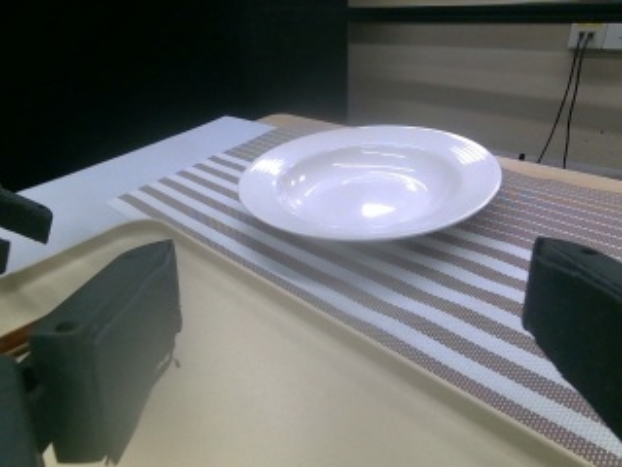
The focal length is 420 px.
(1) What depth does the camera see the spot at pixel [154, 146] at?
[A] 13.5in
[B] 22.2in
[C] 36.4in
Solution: B
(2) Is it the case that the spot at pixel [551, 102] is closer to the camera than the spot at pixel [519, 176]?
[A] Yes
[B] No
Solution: B
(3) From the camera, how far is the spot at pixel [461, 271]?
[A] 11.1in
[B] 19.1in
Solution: A
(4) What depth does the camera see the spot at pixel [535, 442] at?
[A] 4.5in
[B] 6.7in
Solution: B
